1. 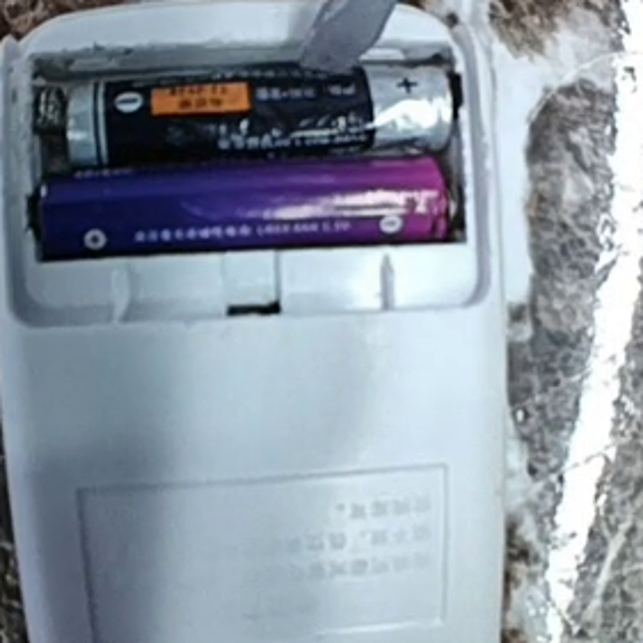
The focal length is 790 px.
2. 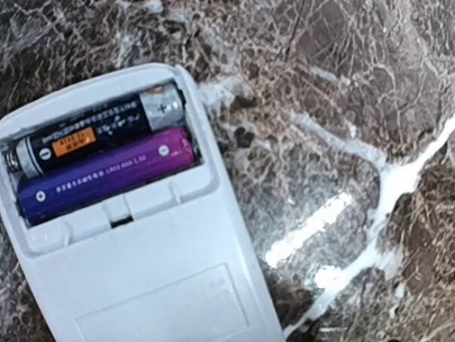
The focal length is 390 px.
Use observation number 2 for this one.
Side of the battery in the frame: left.
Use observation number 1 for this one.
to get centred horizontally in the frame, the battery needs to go right.
